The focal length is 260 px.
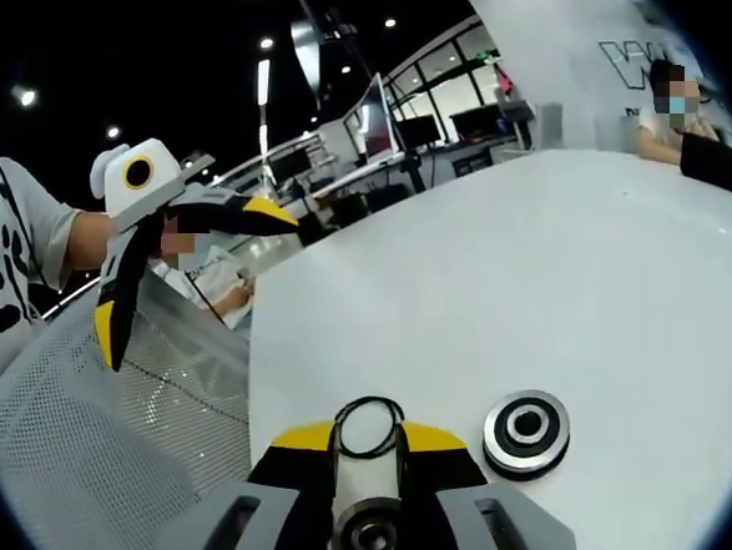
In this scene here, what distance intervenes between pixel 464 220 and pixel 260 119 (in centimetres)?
414.2

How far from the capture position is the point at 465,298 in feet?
0.712

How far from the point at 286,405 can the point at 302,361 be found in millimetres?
51

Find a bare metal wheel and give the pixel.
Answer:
(372, 536)

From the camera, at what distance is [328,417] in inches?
6.16

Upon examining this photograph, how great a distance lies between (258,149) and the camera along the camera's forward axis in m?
4.123

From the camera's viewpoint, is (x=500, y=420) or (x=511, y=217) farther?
(x=511, y=217)

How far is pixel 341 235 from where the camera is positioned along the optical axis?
0.592 meters

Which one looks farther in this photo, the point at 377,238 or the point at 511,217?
the point at 377,238

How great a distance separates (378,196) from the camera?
235.2 centimetres

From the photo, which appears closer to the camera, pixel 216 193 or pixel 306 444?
pixel 306 444

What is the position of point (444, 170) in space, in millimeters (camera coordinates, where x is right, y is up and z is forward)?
(595, 807, 1845)

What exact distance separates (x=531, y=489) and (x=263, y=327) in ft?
1.061

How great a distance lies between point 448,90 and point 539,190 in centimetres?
352.6

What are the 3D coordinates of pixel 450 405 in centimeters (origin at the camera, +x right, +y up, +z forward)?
(4.9, -7.4, 13.2)

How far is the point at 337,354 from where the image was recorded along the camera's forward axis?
0.215 metres

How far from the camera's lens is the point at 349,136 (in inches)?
167.85

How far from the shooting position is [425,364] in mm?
168

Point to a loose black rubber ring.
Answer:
(369, 400)
